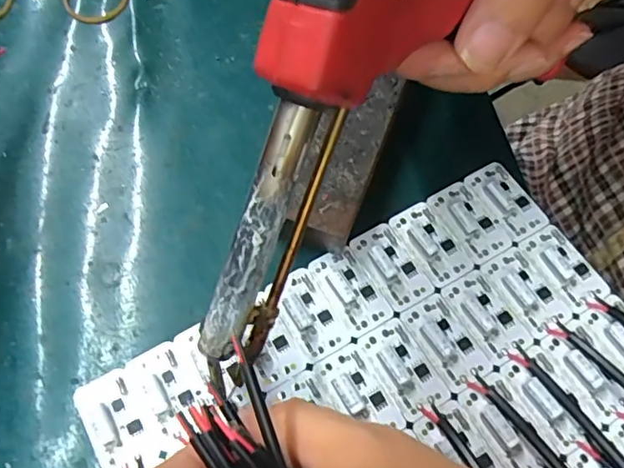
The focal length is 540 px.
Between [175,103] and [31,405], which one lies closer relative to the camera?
[31,405]

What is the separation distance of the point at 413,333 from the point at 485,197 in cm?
6.9

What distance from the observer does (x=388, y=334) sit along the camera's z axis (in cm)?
21.0

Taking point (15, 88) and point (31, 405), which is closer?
point (31, 405)

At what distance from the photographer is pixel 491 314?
0.216 m

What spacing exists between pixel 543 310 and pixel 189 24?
210 millimetres

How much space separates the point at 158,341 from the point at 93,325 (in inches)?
1.04

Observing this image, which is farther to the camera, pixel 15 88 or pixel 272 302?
pixel 15 88

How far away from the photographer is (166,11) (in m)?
0.271

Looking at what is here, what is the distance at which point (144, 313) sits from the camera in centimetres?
20.6

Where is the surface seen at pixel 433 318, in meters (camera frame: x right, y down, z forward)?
(0.046, 0.032, 0.214)

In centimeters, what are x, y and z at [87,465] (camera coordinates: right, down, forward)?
(-7.8, 8.0, 18.5)

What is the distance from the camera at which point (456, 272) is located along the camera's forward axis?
22.3 centimetres

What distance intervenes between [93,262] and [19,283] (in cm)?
2.9

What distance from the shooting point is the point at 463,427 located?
19.7 cm

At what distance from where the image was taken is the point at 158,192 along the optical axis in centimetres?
22.8

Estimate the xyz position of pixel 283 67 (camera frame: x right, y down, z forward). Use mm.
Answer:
(-8, -44, 144)

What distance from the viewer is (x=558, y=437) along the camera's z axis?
0.653 feet

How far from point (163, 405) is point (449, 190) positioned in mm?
144

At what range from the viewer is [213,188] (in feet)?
0.761

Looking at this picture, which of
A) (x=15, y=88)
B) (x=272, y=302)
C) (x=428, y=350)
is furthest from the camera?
(x=15, y=88)

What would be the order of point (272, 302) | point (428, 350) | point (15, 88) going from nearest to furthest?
point (272, 302)
point (428, 350)
point (15, 88)

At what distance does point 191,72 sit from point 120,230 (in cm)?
8.7
